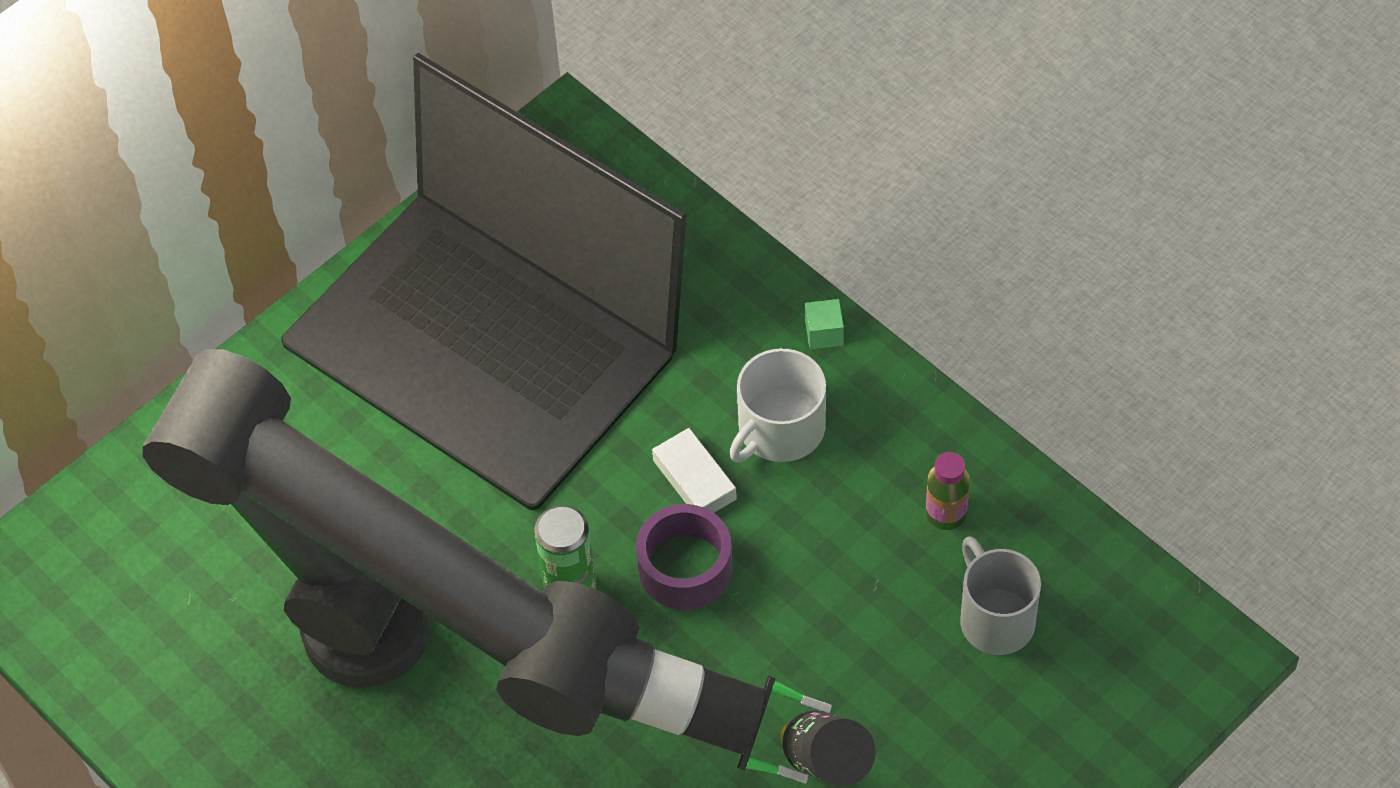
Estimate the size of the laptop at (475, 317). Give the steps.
True size ≈ 35.0 cm
Edges: (408, 429), (578, 149)
Size in pixels = √((578 - 408)² + (429 - 149)²) = 328 px
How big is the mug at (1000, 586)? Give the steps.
True size ≈ 10.4 cm
Edges: (999, 654), (1001, 549)
Size in pixels = √((1001 - 999)² + (654 - 549)²) = 105 px
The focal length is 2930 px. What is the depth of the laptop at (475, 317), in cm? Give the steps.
Depth = focal length · true size / size in pixels = 2930 · 35.0 / 328 = 312.7 cm
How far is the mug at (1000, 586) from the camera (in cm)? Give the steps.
Depth = focal length · true size / size in pixels = 2930 · 10.4 / 105 = 290.2 cm
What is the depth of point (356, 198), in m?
3.22
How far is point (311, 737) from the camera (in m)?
2.90
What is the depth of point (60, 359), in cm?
300.0
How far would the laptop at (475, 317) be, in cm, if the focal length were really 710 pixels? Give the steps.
Depth = focal length · true size / size in pixels = 710 · 35.0 / 328 = 75.8 cm
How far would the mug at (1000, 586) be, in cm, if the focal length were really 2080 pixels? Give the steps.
Depth = focal length · true size / size in pixels = 2080 · 10.4 / 105 = 206.0 cm
